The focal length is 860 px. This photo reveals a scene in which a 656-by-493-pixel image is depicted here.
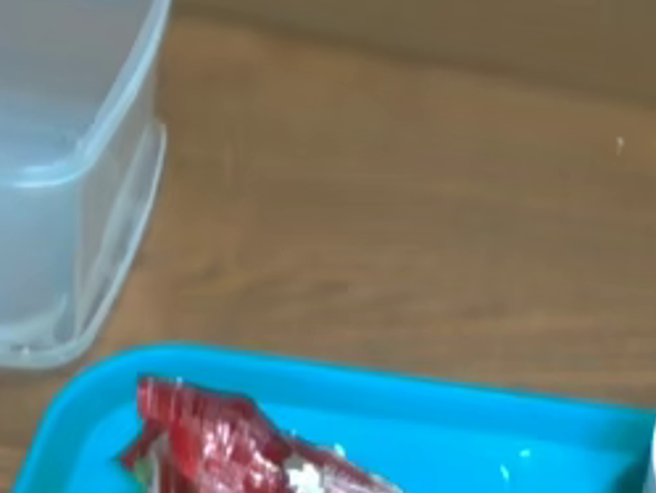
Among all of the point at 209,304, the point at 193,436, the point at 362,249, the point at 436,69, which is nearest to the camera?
the point at 193,436

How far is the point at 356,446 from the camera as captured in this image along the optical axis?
35.0 centimetres

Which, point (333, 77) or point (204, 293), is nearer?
point (204, 293)

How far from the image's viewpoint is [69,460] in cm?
32.7

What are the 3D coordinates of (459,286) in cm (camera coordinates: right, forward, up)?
(6.9, 43.9, -2.1)

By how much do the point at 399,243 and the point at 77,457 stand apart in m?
0.202

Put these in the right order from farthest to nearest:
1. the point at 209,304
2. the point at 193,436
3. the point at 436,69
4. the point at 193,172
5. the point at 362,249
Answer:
1. the point at 436,69
2. the point at 193,172
3. the point at 362,249
4. the point at 209,304
5. the point at 193,436

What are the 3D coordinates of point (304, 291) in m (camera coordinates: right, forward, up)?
(-0.010, 0.421, -0.022)

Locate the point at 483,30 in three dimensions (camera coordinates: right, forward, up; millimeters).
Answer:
(111, 606, 152)

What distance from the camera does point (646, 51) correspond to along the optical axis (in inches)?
23.73

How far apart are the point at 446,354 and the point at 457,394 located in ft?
0.138

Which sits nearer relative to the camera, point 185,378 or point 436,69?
point 185,378

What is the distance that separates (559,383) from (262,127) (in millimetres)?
241

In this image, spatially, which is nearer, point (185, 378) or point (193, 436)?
point (193, 436)

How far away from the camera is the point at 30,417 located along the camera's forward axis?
0.345 m

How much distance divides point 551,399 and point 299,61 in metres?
0.321

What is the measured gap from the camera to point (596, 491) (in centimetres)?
34.5

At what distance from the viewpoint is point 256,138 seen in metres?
0.516

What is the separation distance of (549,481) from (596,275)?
5.96 inches

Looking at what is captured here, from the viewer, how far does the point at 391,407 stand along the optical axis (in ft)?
1.182

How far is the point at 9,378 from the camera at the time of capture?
0.359 metres

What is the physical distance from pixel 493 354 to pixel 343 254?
0.312 feet

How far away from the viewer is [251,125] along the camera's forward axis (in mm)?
529
